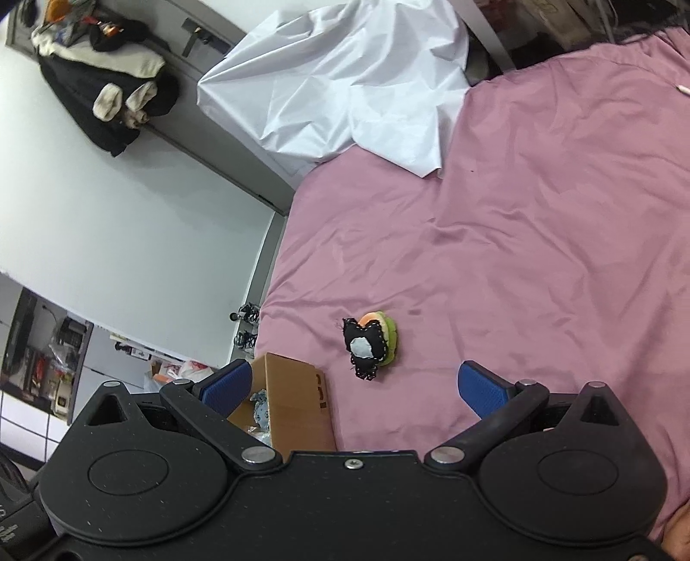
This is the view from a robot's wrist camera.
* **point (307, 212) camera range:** 600 mm
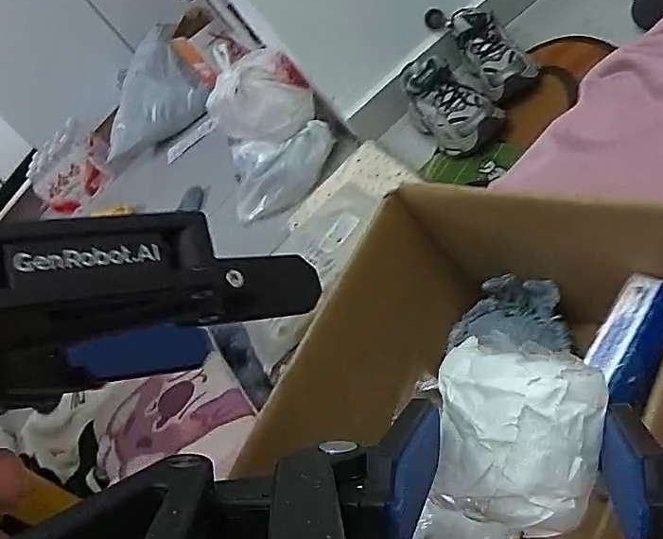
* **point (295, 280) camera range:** 187 mm
